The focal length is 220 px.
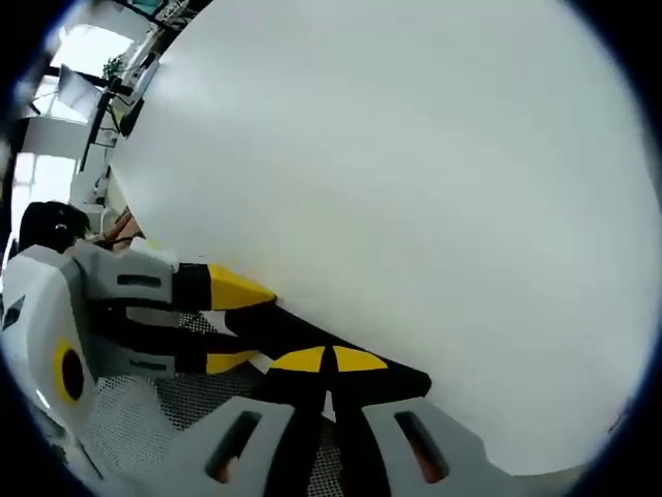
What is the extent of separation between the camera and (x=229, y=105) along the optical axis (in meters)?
0.169

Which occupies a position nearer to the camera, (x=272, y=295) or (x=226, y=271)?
(x=226, y=271)

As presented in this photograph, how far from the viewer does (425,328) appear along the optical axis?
120mm

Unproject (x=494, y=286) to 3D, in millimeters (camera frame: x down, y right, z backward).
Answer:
(23, 101, -105)

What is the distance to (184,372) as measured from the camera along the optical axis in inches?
4.09

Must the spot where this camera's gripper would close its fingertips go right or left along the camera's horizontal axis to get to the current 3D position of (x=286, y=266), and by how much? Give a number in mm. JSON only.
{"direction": "left", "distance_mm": 42}

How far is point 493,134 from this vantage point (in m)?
0.100

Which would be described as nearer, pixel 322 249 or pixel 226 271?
pixel 226 271

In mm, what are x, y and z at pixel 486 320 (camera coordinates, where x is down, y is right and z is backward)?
(45, 98, -106)

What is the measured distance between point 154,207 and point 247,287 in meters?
0.215

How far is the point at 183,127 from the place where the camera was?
0.642ft

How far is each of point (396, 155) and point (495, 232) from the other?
78mm

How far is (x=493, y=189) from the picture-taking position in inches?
4.08

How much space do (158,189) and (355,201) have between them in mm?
253

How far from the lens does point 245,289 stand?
122mm

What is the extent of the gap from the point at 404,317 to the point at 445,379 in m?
0.057

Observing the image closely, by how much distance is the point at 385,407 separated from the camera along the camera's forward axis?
0.174ft

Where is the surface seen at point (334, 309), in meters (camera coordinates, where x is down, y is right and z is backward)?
(0.039, 0.003, -0.138)

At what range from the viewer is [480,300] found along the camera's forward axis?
4.27 inches

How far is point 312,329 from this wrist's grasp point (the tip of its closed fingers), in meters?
0.023

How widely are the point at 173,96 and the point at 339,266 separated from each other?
0.372 meters

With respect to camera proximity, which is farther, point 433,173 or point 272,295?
point 272,295

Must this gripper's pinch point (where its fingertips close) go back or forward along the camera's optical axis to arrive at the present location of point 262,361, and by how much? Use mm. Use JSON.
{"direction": "forward", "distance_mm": 27}

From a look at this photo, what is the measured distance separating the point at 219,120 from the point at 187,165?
0.197ft

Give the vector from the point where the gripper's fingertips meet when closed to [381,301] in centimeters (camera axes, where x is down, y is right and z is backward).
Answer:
(-2.3, 2.0, -0.1)
